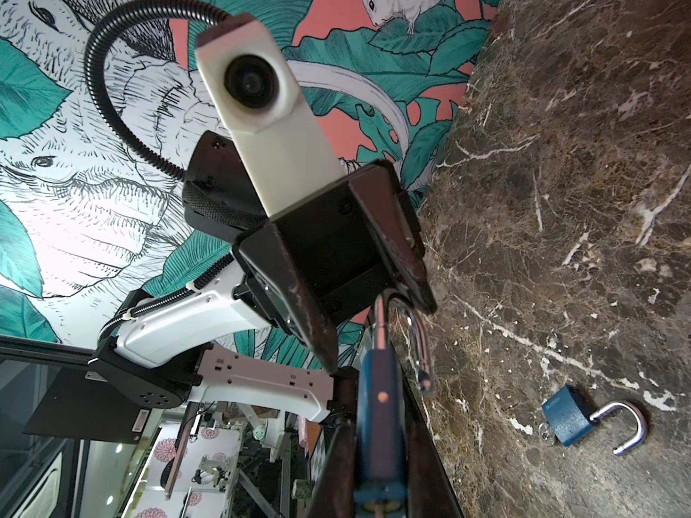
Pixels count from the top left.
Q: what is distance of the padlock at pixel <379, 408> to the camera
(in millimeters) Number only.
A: 85
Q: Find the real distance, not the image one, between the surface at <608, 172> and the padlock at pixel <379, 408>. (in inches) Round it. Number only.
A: 14
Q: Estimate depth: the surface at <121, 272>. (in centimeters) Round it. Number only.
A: 73
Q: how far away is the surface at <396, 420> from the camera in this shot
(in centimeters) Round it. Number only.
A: 8
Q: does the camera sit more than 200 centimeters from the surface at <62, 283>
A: no
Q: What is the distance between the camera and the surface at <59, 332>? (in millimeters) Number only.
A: 763
